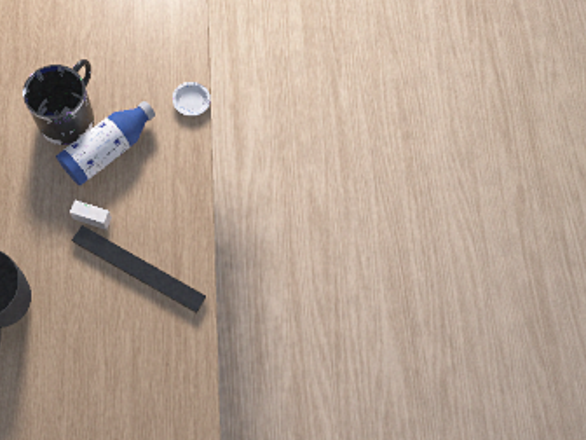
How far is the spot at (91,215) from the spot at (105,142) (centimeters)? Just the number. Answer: 11.3
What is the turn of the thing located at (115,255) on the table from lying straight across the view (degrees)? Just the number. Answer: 28
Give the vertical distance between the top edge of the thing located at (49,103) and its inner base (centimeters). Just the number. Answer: 8.5
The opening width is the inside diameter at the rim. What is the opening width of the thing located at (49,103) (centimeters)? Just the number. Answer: 8.4
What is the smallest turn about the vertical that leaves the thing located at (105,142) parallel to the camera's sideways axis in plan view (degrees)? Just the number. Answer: 45
